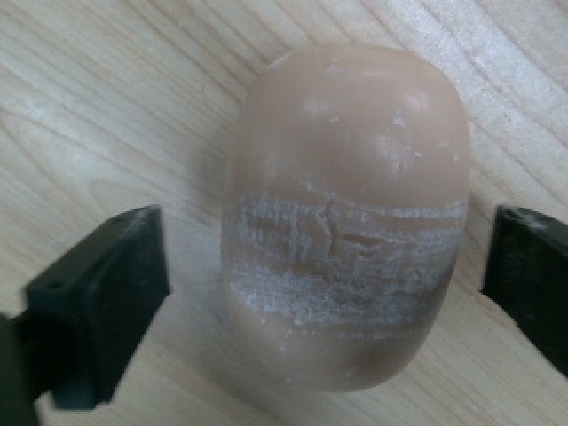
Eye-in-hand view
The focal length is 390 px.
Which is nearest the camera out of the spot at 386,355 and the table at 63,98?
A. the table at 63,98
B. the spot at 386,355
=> B
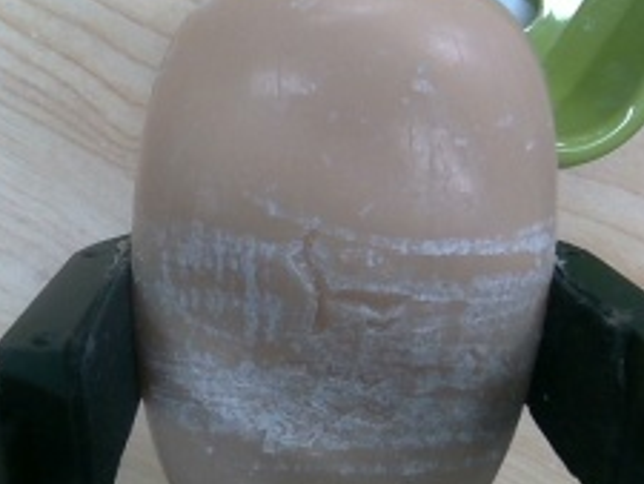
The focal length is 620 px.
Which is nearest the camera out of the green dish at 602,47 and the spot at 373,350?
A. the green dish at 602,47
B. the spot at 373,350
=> B
